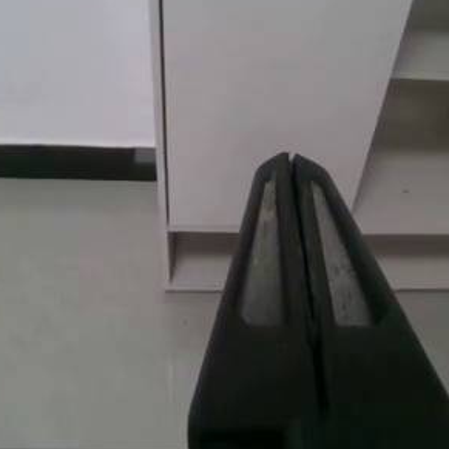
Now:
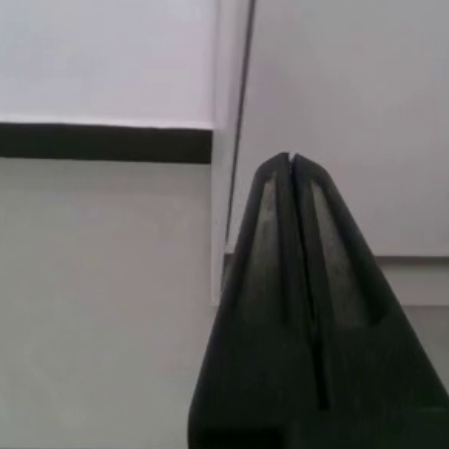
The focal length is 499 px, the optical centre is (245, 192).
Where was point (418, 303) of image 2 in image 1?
hidden
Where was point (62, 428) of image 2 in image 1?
[30, 385]
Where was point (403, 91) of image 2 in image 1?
[287, 78]
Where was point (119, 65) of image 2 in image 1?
[89, 92]
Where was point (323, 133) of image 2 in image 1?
[232, 115]
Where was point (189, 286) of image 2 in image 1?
[146, 273]
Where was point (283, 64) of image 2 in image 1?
[192, 57]
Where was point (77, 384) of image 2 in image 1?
[46, 351]
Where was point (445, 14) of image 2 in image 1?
[303, 17]
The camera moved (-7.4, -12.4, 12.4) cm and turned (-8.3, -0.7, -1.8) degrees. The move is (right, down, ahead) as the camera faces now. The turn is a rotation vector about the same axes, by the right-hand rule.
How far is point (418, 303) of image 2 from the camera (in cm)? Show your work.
In image 1: hidden, so can't triangulate
Depth ≈ 72.6 cm
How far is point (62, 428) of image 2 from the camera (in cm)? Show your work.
In image 1: (30, 385)
Lens distortion: small
Without the rotation = (30, 385) rotated by (8.3, 0.7, 1.8) degrees = (42, 299)
Shift in y = 299 - 428 = -129 px
Pixels from centre = 299 - 192 = 107 px
Depth = (focal length * move down - pixels from centre * move ahead) / shift = (499 * (-12.4) - 107 * 12.4) / (-129) = (-6187.6 - 1326.8) / (-129) = -7514.4 / (-129) = 58.3 cm
